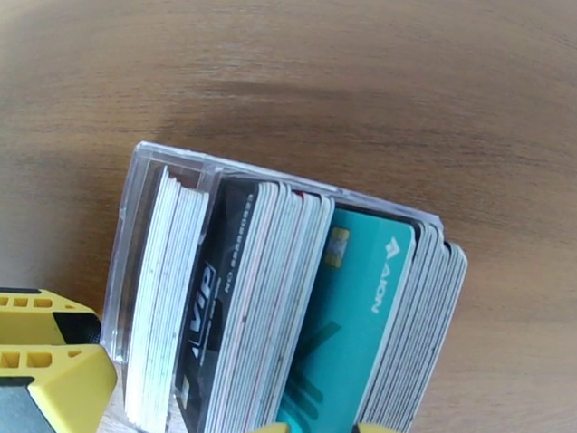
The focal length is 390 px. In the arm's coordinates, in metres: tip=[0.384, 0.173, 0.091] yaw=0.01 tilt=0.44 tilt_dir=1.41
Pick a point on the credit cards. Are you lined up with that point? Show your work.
Credit cards: pixel (252, 300)
Where the gripper would land: (343, 420)
Offset right in the image ≈ -0.023 m
Offset up in the image ≈ 0.032 m
Image right, in the arm's axes = (cos(yaw), sin(yaw)) = (cos(0.01), sin(0.01)) = (1.000, 0.010)
Image up, in the arm's axes = (-sin(yaw), cos(yaw)) = (-0.010, 1.000)
Move = offset right × image right + offset up × image up = -0.023 × (1.000, 0.010) + 0.032 × (-0.010, 1.000) = (-0.023, 0.032) m
Goal = tip + move = (0.384, 0.173) + (-0.023, 0.032) = (0.361, 0.205) m
Distance to move = √((-0.023)² + 0.032²) = 0.039 m
Lined up (within 0.02 m)? 0.039 ≥ 0.02, so no
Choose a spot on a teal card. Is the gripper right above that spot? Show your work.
Teal card: pixel (360, 319)
Where the gripper would land: (343, 420)
Offset right in the image ≈ 0.005 m
Offset up in the image ≈ 0.028 m
Image right, in the arm's axes = (cos(yaw), sin(yaw)) = (cos(0.01), sin(0.01)) = (1.000, 0.010)
Image up, in the arm's axes = (-sin(yaw), cos(yaw)) = (-0.010, 1.000)
Move = offset right × image right + offset up × image up = 0.005 × (1.000, 0.010) + 0.028 × (-0.010, 1.000) = (0.005, 0.028) m
Goal = tip + move = (0.384, 0.173) + (0.005, 0.028) = (0.389, 0.201) m
Distance to move = √(0.005² + 0.028²) = 0.028 m
Lined up (within 0.02 m)? 0.028 ≥ 0.02, so no
